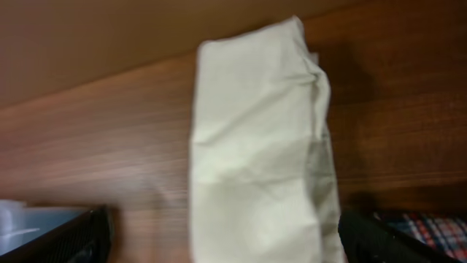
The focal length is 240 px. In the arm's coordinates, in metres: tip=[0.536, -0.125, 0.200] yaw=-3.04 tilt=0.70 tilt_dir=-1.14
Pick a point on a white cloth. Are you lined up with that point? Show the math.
White cloth: pixel (265, 207)
Spot straight below the gripper: (272, 197)
Error right in the image ≈ -0.008 m
Error up in the image ≈ -0.010 m
Image right, in the arm's axes = (cos(yaw), sin(yaw)) = (cos(-3.04), sin(-3.04)) = (-0.995, -0.101)
Image up, in the arm's axes = (-sin(yaw), cos(yaw)) = (0.101, -0.995)
Move = error right × image right + error up × image up = -0.008 × (-0.995, -0.101) + (-0.010) × (0.101, -0.995) = (0.007, 0.011) m
New position = tip + move = (0.536, -0.125) + (0.007, 0.011) = (0.543, -0.114) m
Distance to move = √(0.007² + 0.011²) = 0.013 m
Lined up (within 0.02 m)? 0.013 < 0.02, so yes
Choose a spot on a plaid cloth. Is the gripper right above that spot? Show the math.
Plaid cloth: pixel (409, 223)
Spot straight below the gripper: (272, 197)
Error right in the image ≈ 0.135 m
Error up in the image ≈ -0.023 m
Image right, in the arm's axes = (cos(yaw), sin(yaw)) = (cos(-3.04), sin(-3.04)) = (-0.995, -0.101)
Image up, in the arm's axes = (-sin(yaw), cos(yaw)) = (0.101, -0.995)
Move = error right × image right + error up × image up = 0.135 × (-0.995, -0.101) + (-0.023) × (0.101, -0.995) = (-0.137, 0.009) m
New position = tip + move = (0.536, -0.125) + (-0.137, 0.009) = (0.399, -0.116) m
Distance to move = √((-0.137)² + 0.009²) = 0.137 m
Lined up (within 0.02 m)? 0.137 ≥ 0.02, so no
